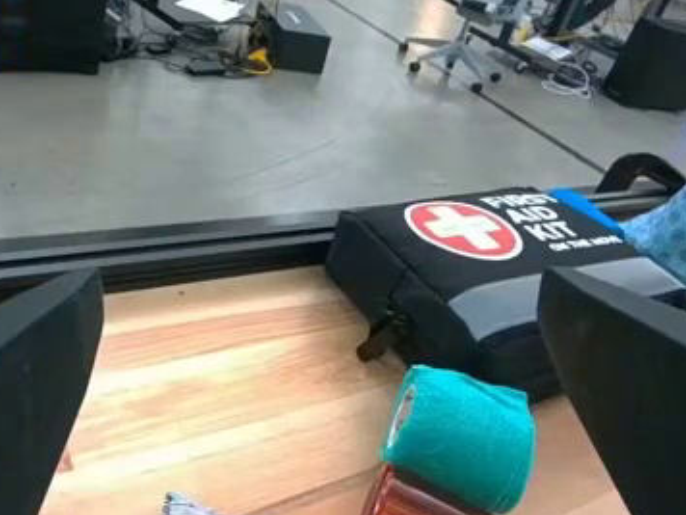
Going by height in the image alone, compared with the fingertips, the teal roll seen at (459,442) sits lower.
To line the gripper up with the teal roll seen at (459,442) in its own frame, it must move 13 cm down.
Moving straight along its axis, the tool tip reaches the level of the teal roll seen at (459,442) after 10 cm.
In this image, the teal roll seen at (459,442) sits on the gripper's right.
